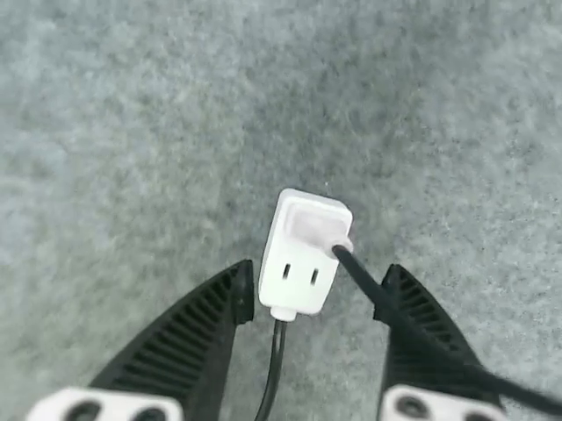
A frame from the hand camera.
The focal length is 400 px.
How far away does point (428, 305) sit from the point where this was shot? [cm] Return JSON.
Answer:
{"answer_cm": 10.6}
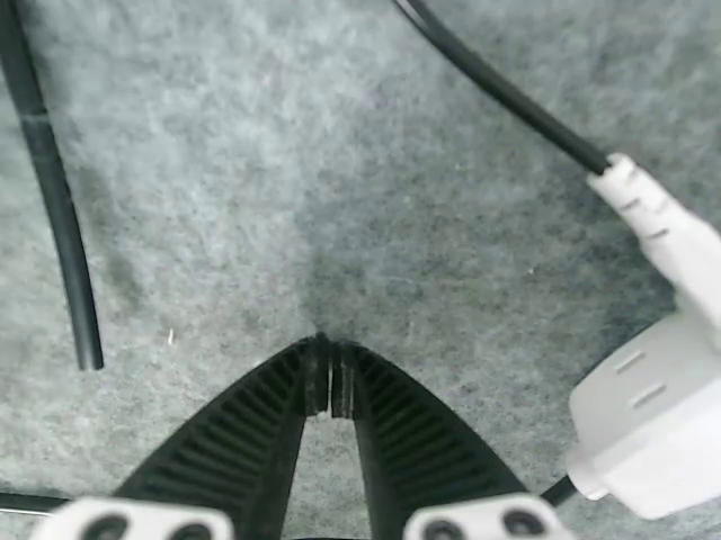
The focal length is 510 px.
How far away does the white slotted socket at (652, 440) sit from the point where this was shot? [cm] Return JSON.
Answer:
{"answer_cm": 9.4}
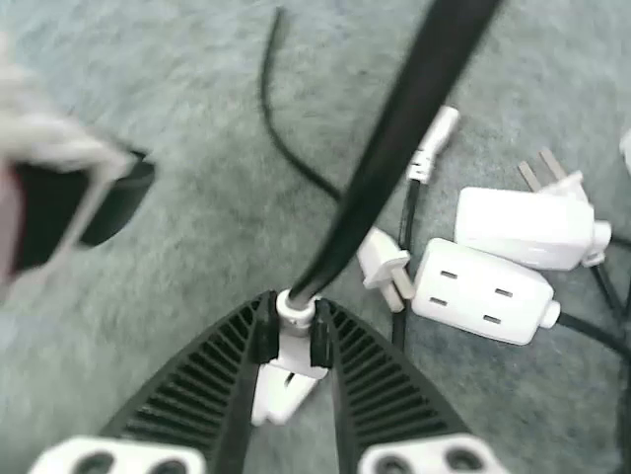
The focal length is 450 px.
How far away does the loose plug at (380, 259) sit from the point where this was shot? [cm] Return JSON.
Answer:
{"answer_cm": 19.3}
